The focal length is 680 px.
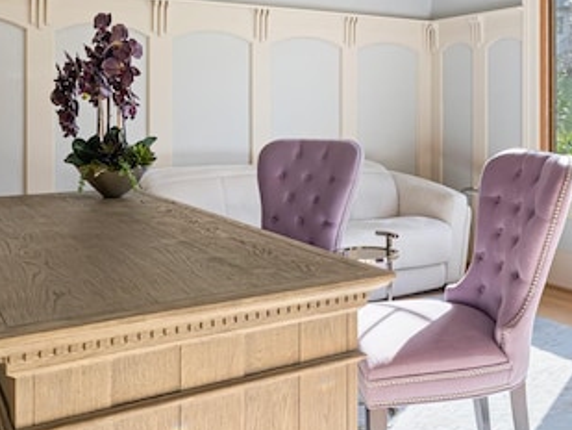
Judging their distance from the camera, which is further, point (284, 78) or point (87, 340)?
point (284, 78)

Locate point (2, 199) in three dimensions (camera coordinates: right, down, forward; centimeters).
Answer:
(-105, -7, 266)

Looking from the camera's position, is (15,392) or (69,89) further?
(69,89)

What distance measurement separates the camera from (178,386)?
3.76 ft

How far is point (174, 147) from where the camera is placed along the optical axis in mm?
4520

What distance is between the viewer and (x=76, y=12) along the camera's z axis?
13.5ft

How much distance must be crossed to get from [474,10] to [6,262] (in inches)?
171

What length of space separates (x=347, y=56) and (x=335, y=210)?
243cm

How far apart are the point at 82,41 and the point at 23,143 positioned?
0.69 metres

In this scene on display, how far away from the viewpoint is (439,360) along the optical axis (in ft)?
6.62

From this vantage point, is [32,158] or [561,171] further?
[32,158]

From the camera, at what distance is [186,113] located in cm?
453

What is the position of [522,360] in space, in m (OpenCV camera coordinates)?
(0.73, 0.45, 2.12)

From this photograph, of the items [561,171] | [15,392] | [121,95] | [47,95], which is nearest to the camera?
[15,392]

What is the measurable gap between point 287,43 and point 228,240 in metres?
3.39

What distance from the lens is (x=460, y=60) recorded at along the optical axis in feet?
16.9

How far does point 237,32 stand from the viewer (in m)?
4.61

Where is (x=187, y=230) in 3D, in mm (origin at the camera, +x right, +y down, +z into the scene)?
(-255, 36, 1850)

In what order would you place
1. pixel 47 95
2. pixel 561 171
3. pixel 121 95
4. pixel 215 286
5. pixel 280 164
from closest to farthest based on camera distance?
pixel 215 286
pixel 561 171
pixel 121 95
pixel 280 164
pixel 47 95

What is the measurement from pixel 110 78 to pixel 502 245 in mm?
1433

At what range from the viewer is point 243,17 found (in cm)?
461

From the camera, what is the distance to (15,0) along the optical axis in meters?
3.98

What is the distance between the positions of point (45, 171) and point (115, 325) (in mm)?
3371
